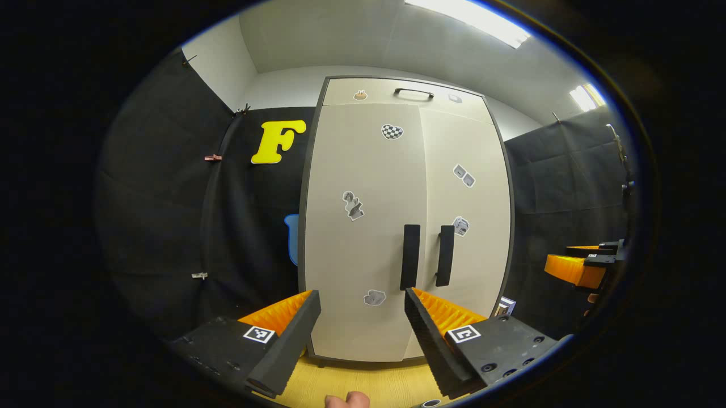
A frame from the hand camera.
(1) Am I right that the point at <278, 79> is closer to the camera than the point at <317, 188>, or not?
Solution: no
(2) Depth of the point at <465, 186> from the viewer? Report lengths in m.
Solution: Depth: 0.369 meters.
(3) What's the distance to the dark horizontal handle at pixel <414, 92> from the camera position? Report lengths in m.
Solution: Estimated at 0.418 meters.
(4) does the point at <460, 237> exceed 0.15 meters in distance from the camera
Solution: yes
